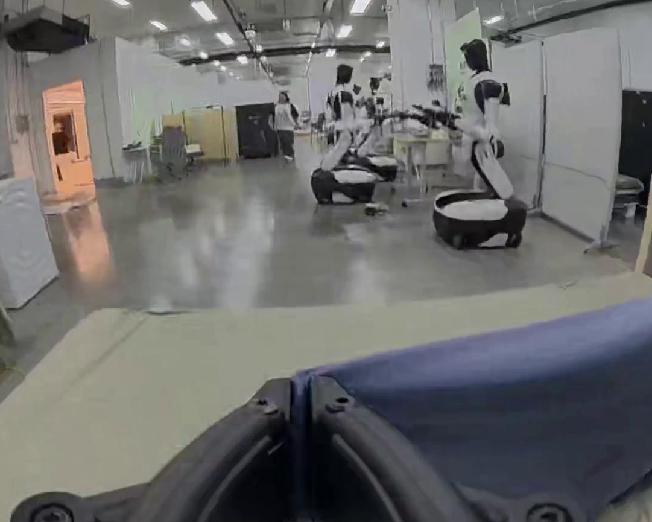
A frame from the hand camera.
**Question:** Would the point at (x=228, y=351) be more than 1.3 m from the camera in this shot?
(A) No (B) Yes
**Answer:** A

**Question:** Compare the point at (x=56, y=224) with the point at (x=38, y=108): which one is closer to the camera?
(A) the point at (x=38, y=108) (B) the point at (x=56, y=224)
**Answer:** B

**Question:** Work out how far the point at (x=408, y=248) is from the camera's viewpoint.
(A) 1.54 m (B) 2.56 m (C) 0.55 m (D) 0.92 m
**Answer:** B

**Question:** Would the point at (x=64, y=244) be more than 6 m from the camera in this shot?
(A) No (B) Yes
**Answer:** A

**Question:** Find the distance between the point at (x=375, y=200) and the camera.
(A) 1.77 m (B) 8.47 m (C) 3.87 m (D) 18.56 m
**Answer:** C

